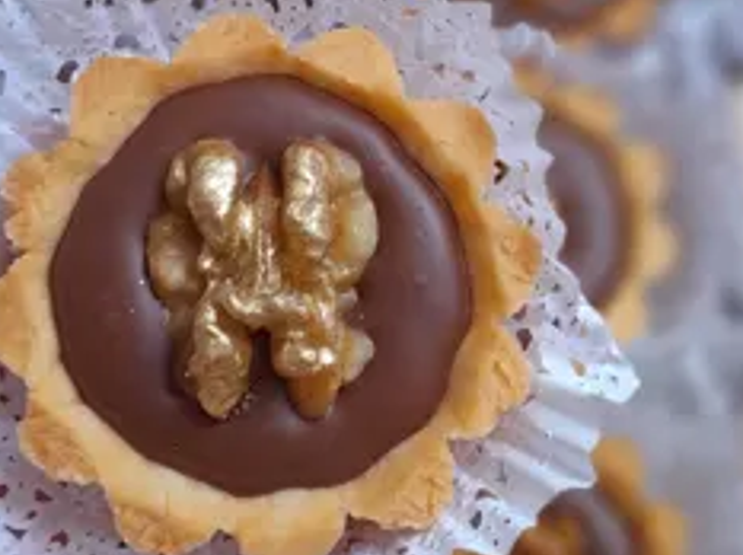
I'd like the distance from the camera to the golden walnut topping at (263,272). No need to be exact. Around 24 cm.
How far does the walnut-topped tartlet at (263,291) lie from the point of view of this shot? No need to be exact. Approximately 24 cm.
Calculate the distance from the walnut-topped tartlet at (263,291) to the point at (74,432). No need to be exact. It's about 2 cm.
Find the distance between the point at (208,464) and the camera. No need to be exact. Roughly 24 cm.
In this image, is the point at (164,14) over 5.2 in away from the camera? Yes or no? Yes.
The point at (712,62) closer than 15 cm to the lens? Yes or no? No.
